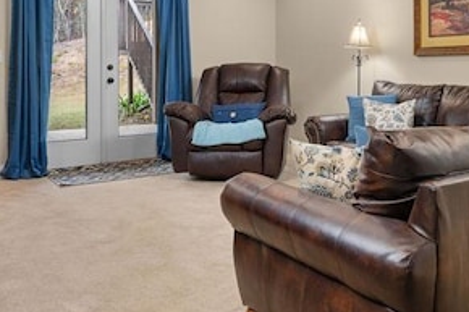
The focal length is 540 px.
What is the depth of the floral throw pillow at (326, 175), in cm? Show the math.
Opposite edges: (291, 153), (362, 153)
True size ≈ 25.7 cm
Size in the image = 362 − 291 = 71 px
Depth = focal length × true size / size in the image = 540 × 25.7 / 71 = 195.5 cm
